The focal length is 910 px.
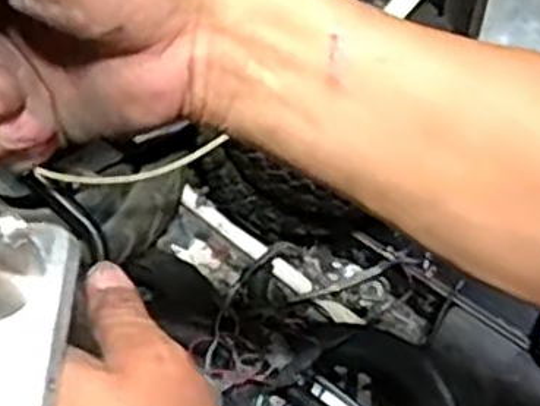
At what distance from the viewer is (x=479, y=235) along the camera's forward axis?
35.6cm

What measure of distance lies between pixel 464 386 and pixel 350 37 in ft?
2.027

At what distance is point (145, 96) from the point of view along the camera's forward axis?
0.349m

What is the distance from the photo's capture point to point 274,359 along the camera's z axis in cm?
95.3

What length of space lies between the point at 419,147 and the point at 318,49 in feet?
0.178

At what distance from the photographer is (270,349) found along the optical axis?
3.191 feet

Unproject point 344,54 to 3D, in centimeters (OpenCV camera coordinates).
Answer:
(2.9, -5.8, 35.0)

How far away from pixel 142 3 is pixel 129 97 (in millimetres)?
42

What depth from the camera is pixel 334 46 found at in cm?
35.0

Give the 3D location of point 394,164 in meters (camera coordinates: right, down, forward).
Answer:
(0.048, -0.015, 0.352)

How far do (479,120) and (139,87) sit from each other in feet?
0.425

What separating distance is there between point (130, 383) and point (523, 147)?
17.1 cm

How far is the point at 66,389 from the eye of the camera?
1.105 ft

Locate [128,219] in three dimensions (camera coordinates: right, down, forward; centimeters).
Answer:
(-15.5, 1.7, 100.3)

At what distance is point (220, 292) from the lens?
40.70 inches

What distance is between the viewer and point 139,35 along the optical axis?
0.330 metres

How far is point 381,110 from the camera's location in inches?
13.73

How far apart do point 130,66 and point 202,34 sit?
0.098ft
